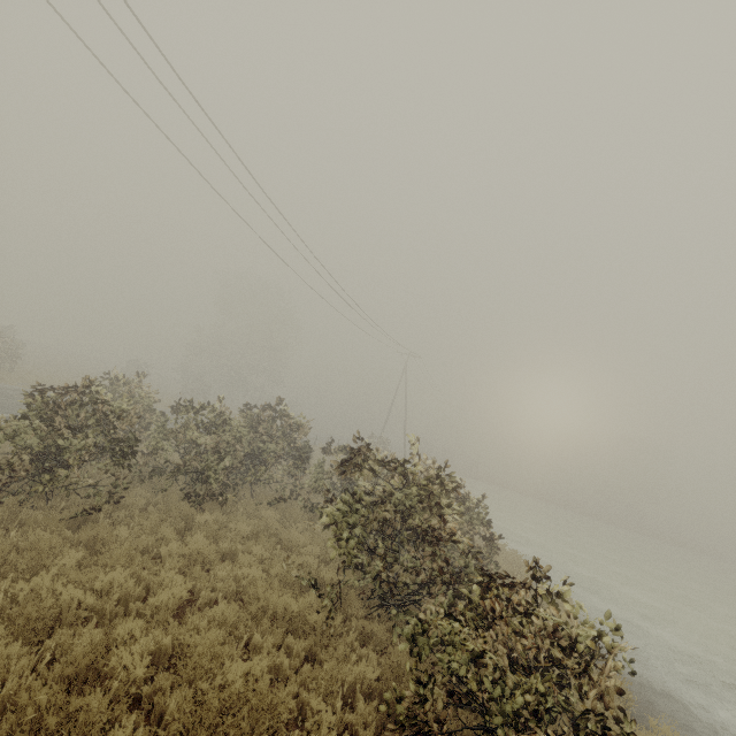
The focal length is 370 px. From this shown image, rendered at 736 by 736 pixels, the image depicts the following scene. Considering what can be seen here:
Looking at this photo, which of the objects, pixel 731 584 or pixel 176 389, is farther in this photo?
pixel 176 389

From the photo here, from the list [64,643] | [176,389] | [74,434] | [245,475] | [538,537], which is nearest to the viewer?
[64,643]

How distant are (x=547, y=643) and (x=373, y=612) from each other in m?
4.50

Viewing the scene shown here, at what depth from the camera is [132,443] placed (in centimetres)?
872

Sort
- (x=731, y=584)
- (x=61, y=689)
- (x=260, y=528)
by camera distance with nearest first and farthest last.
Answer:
(x=61, y=689) < (x=260, y=528) < (x=731, y=584)

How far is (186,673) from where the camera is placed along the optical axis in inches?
206

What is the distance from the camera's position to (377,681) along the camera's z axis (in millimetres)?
5949

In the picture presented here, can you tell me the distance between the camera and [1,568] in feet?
19.3

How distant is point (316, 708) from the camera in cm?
486

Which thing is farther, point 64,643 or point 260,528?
point 260,528

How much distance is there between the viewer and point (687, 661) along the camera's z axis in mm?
11438

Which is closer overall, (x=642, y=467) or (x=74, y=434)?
(x=74, y=434)

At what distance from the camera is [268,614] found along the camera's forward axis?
640 cm

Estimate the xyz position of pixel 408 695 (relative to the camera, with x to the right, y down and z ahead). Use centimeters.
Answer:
(56, 447, 502)

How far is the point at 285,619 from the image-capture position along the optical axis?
6.62 m

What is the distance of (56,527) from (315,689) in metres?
5.63

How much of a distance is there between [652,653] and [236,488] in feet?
46.4

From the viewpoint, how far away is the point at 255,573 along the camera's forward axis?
7559mm

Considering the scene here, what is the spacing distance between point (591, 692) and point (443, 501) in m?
4.16

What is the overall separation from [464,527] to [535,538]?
1789cm
